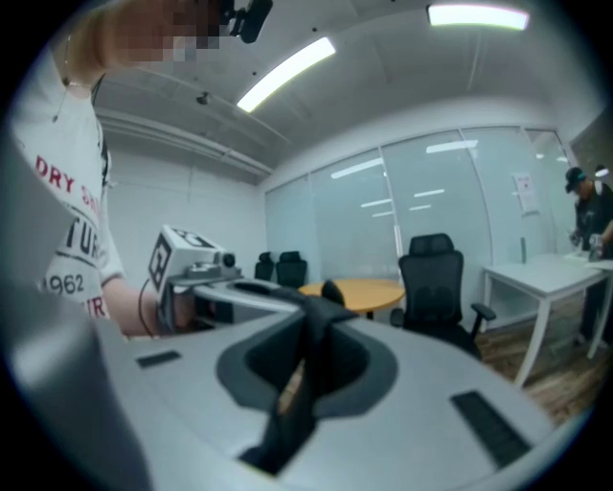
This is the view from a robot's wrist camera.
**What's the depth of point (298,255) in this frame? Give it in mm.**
2093mm.

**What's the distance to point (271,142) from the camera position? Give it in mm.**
2543mm.

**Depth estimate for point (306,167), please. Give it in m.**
2.117m.

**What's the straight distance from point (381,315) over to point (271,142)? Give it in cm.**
343.4cm.

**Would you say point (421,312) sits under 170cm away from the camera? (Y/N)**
Y.

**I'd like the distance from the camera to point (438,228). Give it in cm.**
120.7cm.

